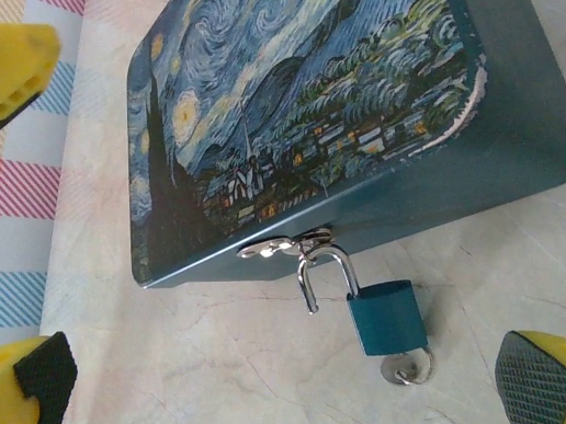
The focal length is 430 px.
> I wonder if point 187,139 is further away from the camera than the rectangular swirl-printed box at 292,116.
yes
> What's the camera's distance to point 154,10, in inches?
16.6 in
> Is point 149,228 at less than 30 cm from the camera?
yes
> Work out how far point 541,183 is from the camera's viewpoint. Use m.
0.130 m
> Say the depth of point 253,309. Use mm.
250 mm
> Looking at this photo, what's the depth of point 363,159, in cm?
10.2 cm
